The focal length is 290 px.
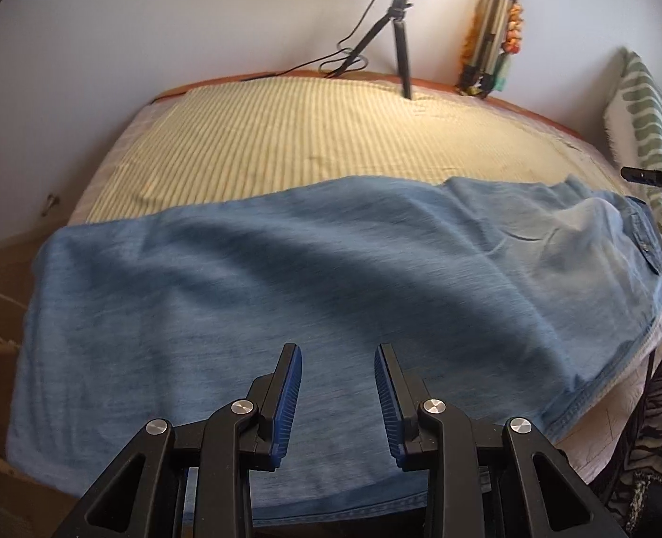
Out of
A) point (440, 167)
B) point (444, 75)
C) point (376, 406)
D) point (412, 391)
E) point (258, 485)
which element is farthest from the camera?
point (444, 75)

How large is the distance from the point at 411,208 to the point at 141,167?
294 millimetres

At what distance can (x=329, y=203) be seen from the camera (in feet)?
0.737

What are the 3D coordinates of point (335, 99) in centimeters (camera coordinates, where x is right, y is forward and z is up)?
(0.5, 38.1, 25.0)

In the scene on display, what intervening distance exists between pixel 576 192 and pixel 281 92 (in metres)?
0.464

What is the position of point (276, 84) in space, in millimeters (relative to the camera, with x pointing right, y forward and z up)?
(-91, 406, 303)

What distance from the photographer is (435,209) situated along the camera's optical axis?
0.723 ft

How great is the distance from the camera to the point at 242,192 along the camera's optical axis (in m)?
0.249

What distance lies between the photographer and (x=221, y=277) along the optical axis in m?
0.190

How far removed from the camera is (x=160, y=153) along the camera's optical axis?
0.940 feet

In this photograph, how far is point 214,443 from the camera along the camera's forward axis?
5.9 cm

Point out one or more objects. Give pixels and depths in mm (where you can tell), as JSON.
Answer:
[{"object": "waistband", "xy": [646, 246]}, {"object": "yellow striped sheet", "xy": [320, 142], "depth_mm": 305}, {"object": "green patterned pillow", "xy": [641, 100]}]

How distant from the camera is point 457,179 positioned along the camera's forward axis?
0.264 meters

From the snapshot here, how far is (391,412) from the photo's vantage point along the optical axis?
76mm

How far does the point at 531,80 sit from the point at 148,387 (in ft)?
3.051

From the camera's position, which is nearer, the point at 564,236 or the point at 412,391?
the point at 412,391

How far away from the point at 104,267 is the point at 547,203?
0.479 meters

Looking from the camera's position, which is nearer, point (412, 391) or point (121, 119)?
point (412, 391)
